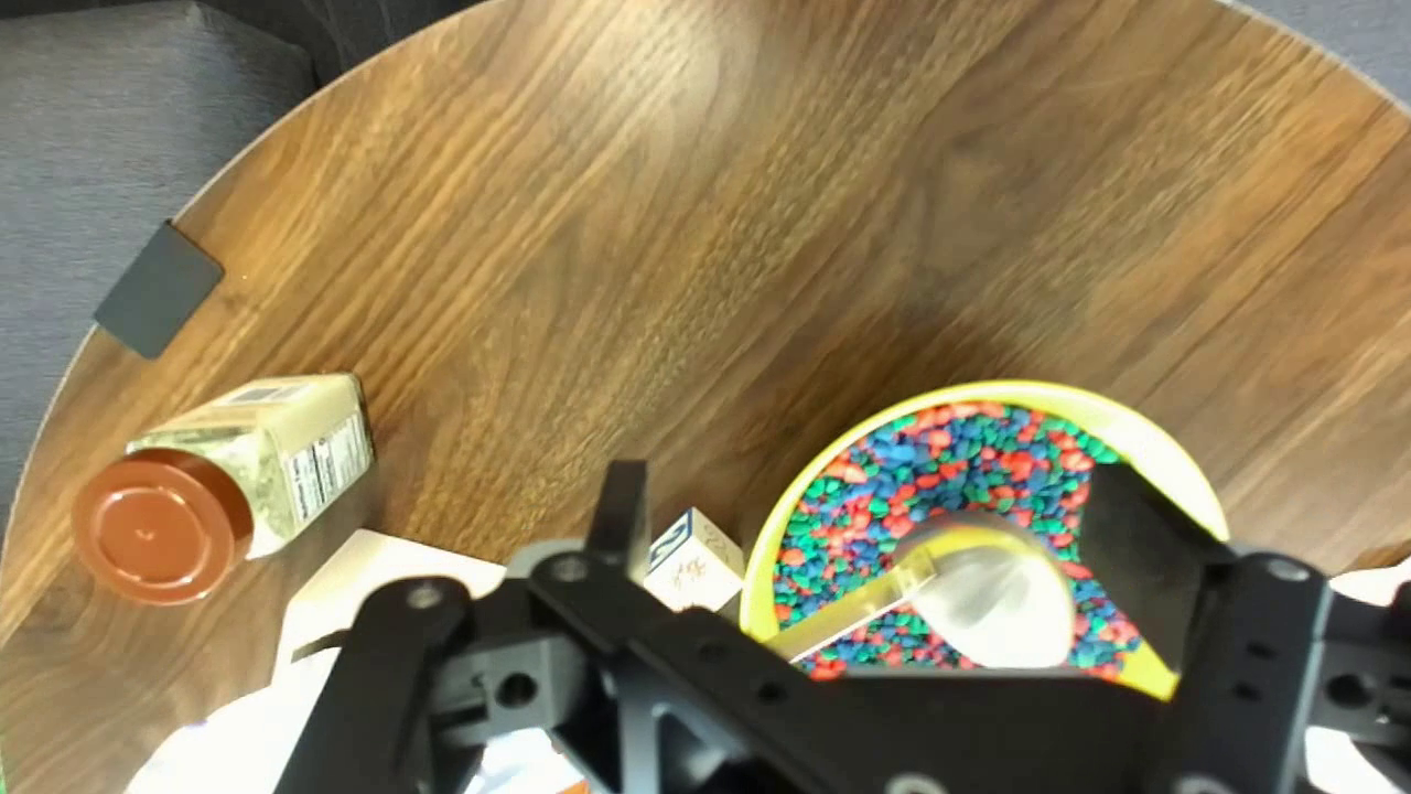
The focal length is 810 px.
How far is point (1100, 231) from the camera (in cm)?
31.6
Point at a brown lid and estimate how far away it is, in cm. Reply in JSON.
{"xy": [163, 525], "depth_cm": 22.7}
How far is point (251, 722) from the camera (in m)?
0.339
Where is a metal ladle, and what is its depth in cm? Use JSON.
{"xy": [982, 582], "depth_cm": 26.5}
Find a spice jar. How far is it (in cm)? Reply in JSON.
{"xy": [227, 478], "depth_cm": 23.6}
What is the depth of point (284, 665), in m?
0.354
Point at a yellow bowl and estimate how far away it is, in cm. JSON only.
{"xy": [1105, 417], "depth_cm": 27.4}
